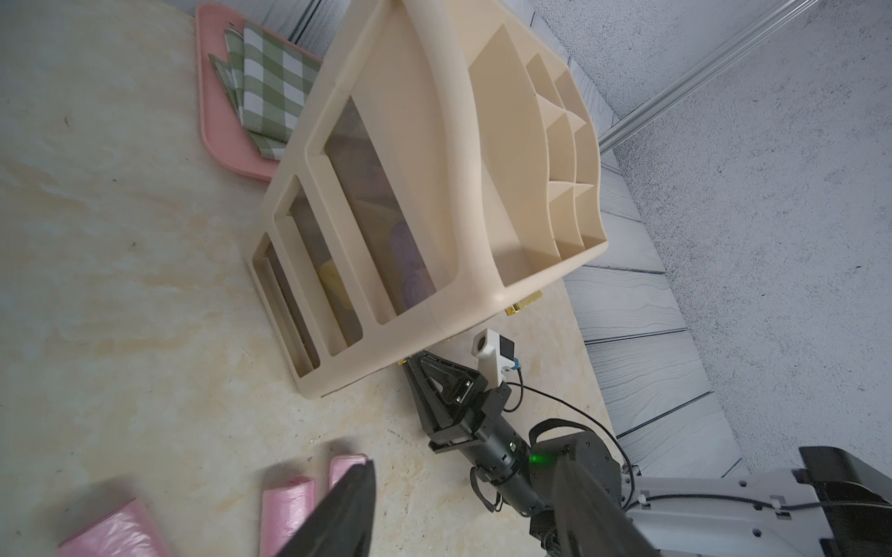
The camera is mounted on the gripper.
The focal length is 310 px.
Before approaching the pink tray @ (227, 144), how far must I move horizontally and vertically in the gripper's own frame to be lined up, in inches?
Left: 9.4 in, up: 2.8 in
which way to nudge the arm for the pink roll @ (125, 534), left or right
Left
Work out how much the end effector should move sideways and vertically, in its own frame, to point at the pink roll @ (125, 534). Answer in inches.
Left: 7.8 in, down: 4.5 in
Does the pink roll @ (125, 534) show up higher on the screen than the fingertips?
No
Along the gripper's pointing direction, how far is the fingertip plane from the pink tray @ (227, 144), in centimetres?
29.7 cm
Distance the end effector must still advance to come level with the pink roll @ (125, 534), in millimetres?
43 mm
